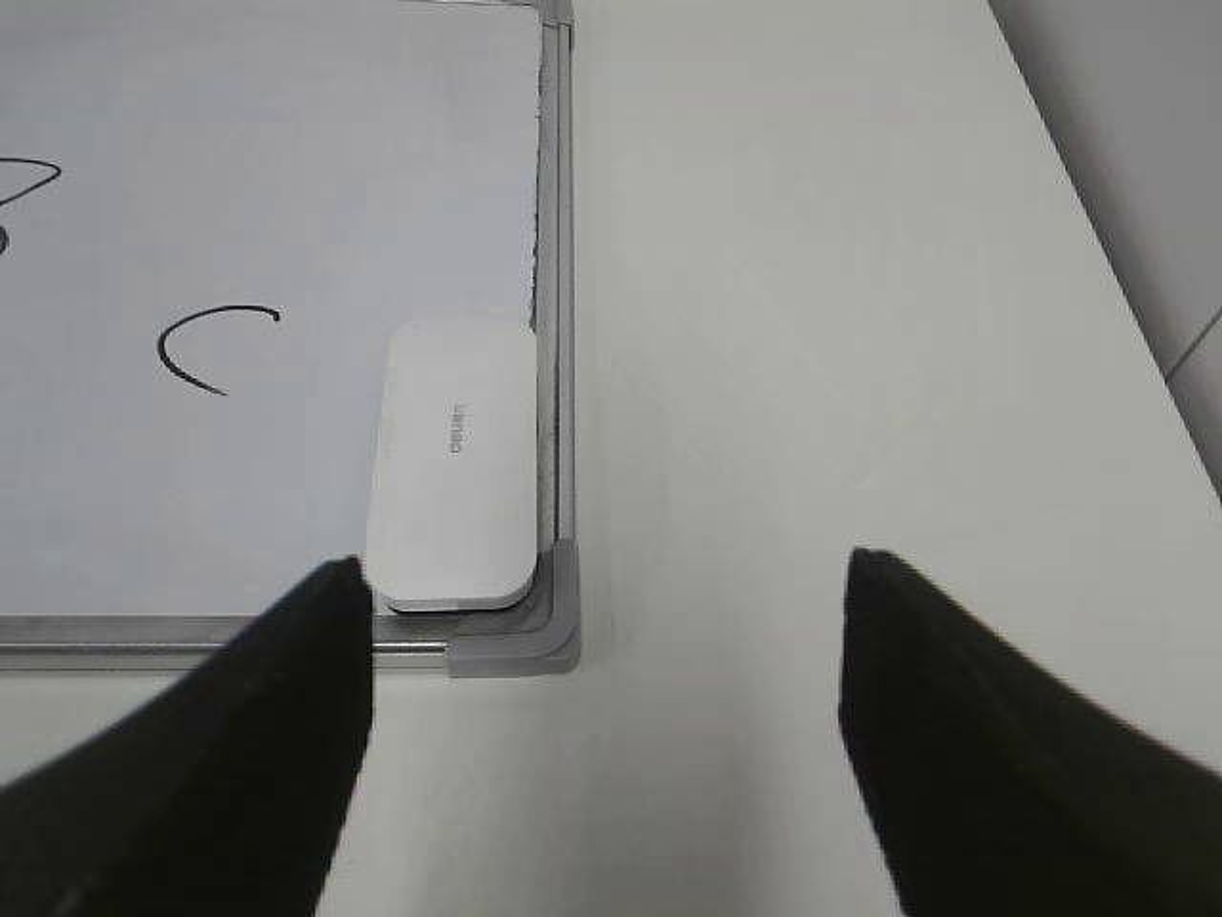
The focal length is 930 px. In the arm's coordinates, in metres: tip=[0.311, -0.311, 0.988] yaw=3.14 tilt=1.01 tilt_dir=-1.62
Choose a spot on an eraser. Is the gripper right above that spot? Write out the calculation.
Eraser: pixel (461, 465)
Spot straight below the gripper: (545, 873)
Offset right in the picture ≈ -0.035 m
Offset up in the picture ≈ 0.135 m
Picture right, in the arm's axes = (cos(yaw), sin(yaw)) = (cos(3.14), sin(3.14)) = (-1.000, 0.002)
Picture up, in the arm's axes = (-sin(yaw), cos(yaw)) = (-0.002, -1.000)
Move = offset right × picture right + offset up × picture up = -0.035 × (-1.000, 0.002) + 0.135 × (-0.002, -1.000) = (0.035, -0.135) m
Target = tip + move = (0.311, -0.311) + (0.035, -0.135) = (0.346, -0.446) m
Length of the move = √(0.035² + (-0.135)²) = 0.139 m
Lined up (within 0.02 m)? 0.139 ≥ 0.02, so no
